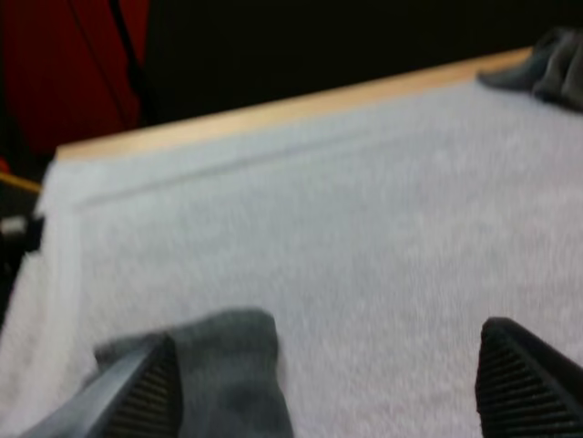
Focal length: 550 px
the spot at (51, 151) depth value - 126.9 cm.
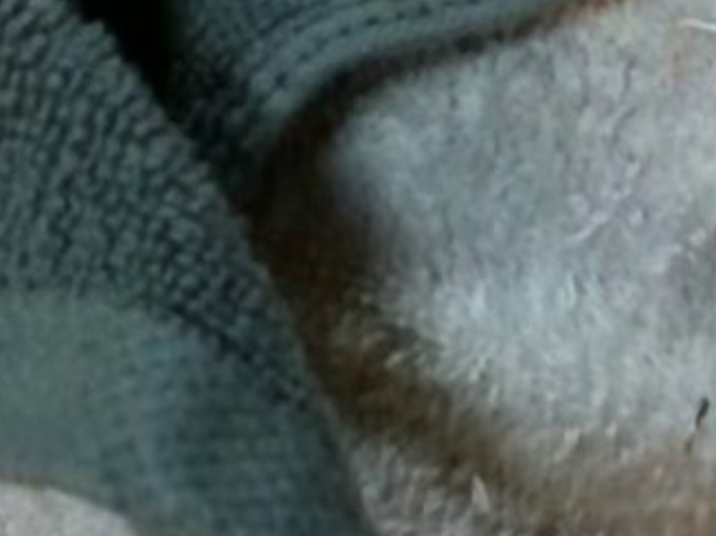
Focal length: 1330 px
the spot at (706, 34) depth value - 16.1 cm.
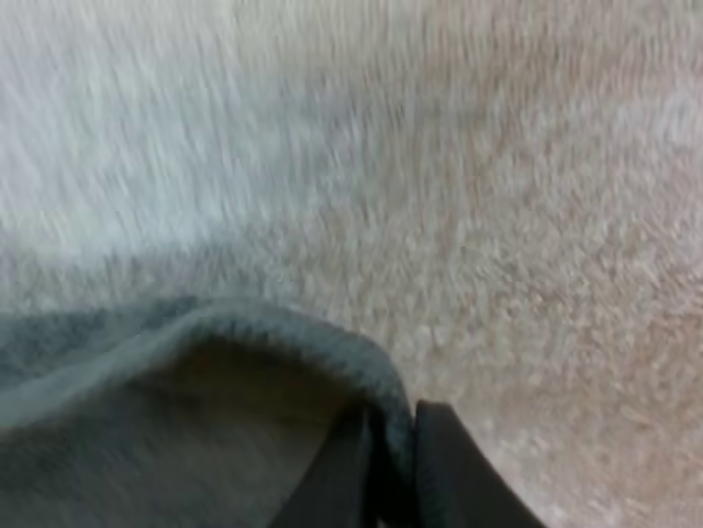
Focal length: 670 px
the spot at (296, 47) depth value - 20.8 cm.
